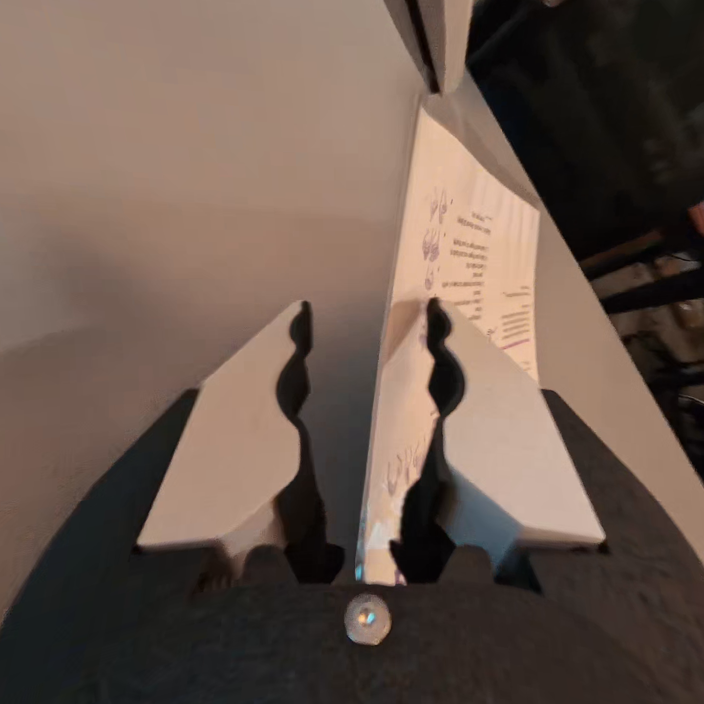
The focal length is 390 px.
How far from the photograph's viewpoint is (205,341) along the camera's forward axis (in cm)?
18.2

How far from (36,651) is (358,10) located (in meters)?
0.44

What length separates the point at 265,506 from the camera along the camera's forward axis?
0.224 feet

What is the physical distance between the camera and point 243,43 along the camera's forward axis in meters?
0.24

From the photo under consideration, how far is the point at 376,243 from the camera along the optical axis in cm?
26.9

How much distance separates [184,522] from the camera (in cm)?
6.7

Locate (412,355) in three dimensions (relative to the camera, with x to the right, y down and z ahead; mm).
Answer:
(24, 1, 150)

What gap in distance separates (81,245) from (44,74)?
79 mm

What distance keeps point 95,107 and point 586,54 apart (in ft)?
2.47

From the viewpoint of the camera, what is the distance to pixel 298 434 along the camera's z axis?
0.268 feet

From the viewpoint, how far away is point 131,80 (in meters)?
0.20

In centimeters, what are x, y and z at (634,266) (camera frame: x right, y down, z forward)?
(221.8, -66.8, 294.0)

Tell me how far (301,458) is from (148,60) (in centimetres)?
23.1

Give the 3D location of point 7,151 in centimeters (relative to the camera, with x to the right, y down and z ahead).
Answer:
(-13.1, -7.7, 15.7)

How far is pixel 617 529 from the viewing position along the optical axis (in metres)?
0.06

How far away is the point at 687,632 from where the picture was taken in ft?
0.16

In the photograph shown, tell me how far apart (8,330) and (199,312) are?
65 mm
